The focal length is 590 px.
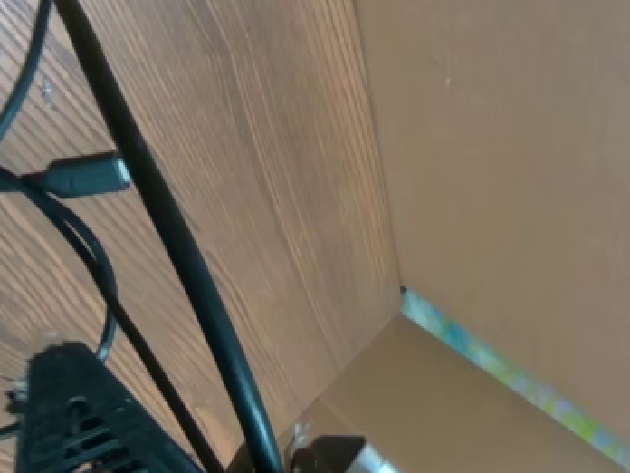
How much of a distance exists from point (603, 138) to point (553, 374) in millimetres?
448

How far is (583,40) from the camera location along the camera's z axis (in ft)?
1.49

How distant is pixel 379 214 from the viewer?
2.766ft

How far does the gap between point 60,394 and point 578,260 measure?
0.59 m

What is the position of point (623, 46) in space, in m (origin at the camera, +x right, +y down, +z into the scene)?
(0.219, -0.135, 0.435)

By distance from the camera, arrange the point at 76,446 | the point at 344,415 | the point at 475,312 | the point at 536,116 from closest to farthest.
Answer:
the point at 76,446, the point at 536,116, the point at 475,312, the point at 344,415

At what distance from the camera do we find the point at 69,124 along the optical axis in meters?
0.44

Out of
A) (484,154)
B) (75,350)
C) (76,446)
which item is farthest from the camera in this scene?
(484,154)

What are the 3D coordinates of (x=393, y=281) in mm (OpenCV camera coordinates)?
(129, 76, 980)

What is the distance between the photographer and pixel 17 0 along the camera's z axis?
0.37 meters

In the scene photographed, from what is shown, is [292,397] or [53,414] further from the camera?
[292,397]

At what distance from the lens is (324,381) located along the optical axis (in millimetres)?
980

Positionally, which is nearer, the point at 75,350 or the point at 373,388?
the point at 75,350

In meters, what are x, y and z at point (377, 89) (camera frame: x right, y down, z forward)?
(0.070, -0.166, 0.685)

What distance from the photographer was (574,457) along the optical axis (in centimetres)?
86.1

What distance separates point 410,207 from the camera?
0.82 m

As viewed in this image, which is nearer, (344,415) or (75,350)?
(75,350)

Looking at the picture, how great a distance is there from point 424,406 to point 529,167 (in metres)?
0.50

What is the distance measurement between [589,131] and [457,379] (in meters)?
0.56

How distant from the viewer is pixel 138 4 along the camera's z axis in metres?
0.44

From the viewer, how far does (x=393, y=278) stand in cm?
97.3

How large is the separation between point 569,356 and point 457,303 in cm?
18.5

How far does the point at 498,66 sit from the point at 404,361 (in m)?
0.59
